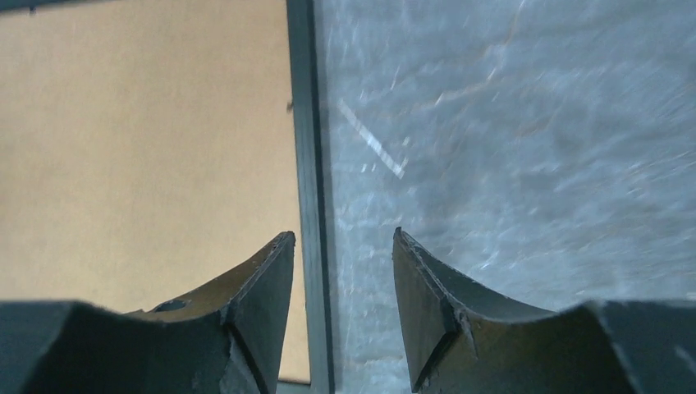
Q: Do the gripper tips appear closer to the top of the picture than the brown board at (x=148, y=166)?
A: No
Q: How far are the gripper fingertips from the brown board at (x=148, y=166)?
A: Approximately 211 millimeters
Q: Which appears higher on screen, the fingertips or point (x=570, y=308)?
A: The fingertips
